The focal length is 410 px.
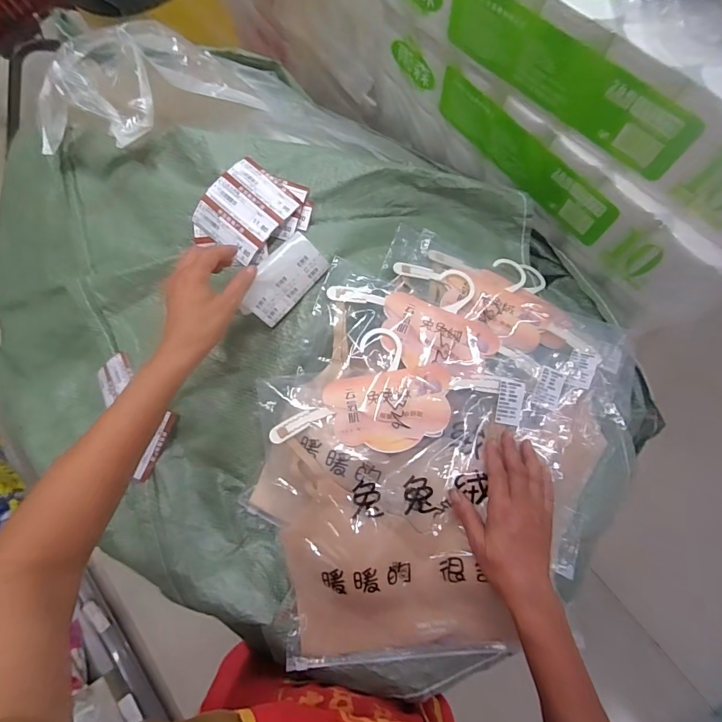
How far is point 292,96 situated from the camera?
0.78 meters

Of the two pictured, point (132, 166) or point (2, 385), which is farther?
point (2, 385)

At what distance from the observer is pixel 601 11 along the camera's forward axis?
0.43 metres

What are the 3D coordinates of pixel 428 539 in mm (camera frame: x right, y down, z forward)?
(74, 197, 451)

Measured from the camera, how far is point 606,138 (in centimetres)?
51.3

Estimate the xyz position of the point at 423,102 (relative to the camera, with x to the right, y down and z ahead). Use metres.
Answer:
(0.112, -0.461, 0.729)

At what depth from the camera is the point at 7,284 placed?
729 millimetres

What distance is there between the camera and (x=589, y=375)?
0.50 metres

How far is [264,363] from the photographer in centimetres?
52.0

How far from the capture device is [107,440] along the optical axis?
0.36m

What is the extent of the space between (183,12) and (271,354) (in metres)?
0.75

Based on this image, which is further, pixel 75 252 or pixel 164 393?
pixel 75 252

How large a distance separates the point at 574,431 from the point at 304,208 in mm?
433

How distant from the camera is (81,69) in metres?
0.53

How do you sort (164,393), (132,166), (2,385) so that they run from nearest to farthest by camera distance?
(164,393), (132,166), (2,385)

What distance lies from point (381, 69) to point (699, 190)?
58.1 cm

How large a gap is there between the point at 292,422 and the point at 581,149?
52.0cm

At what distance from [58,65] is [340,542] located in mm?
697

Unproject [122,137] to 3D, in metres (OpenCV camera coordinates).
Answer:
(-0.315, -0.295, 0.541)

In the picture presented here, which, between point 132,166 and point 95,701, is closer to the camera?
point 132,166

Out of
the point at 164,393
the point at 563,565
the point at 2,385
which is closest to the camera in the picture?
the point at 164,393

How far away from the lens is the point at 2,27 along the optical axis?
1.47 meters

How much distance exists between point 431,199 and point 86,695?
1.50 meters
